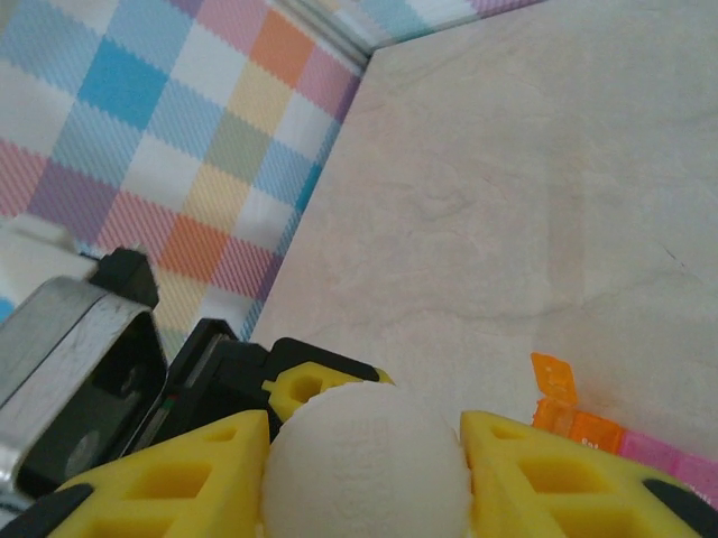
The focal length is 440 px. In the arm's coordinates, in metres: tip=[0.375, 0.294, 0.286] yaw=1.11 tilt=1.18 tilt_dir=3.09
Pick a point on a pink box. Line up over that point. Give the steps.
Pink box: pixel (640, 447)
Where the gripper would land: (360, 436)
Error right in the picture ≈ -0.009 m (measured in the arm's xy plane; from this camera angle, the point appears right of the landing spot)
Error up in the picture ≈ 0.027 m (measured in the arm's xy plane; from this camera angle, the point appears below the landing spot)
Picture right, in the arm's axes = (cos(yaw), sin(yaw)) = (cos(1.11), sin(1.11)) = (0.445, 0.896)
Picture up, in the arm's axes = (-sin(yaw), cos(yaw)) = (-0.896, 0.445)
Move = error right × picture right + error up × picture up = -0.009 × (0.445, 0.896) + 0.027 × (-0.896, 0.445) = (-0.028, 0.004) m
New position = tip + move = (0.375, 0.294) + (-0.028, 0.004) = (0.347, 0.298) m
Distance to move = √((-0.028)² + 0.004²) = 0.028 m
Lined up before moving (within 0.02 m)? 0.028 ≥ 0.02, so no
